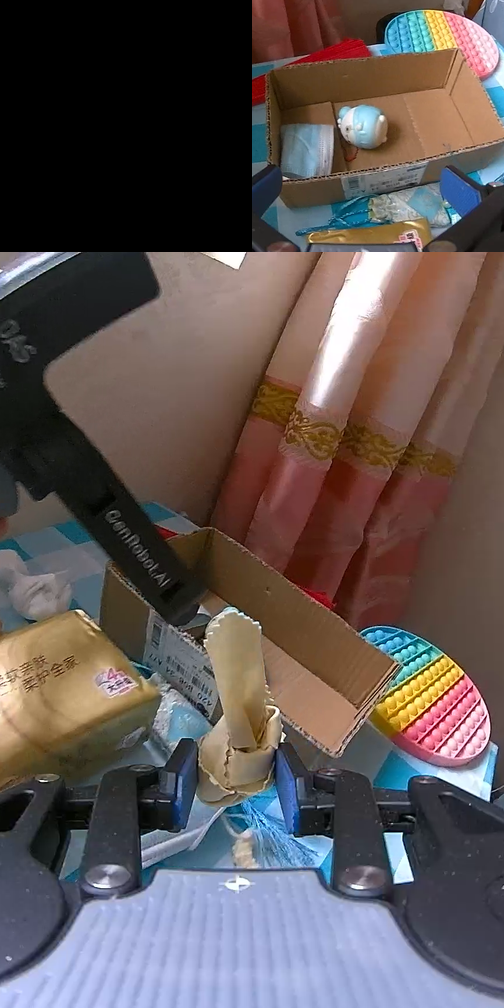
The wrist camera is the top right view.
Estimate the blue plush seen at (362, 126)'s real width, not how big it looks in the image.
Roughly 5.2cm.
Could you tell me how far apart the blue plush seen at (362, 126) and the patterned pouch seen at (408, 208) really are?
Roughly 9.1cm.
